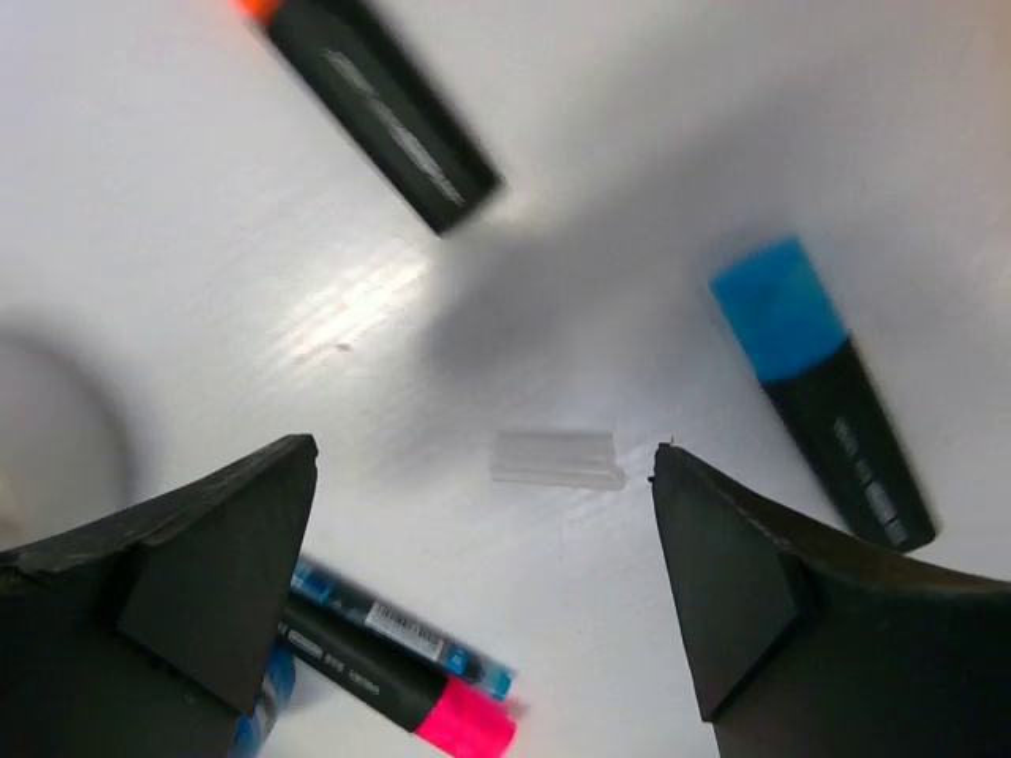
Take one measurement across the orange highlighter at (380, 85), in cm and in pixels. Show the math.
Physical size ≈ 2.4 cm
Edges: (340, 119), (410, 60)
Size in the image = √((410 - 340)² + (119 - 60)²) = 92 px
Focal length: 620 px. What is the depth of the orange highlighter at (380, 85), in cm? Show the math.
Distance = focal length × physical size / size in the image = 620 × 2.4 / 92 = 16.2 cm
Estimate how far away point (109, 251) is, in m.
0.20
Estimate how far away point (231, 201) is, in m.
0.19
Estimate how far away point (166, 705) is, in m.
0.09
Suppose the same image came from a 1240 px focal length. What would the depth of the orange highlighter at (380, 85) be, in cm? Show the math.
Distance = focal length × physical size / size in the image = 1240 × 2.4 / 92 = 32.3 cm
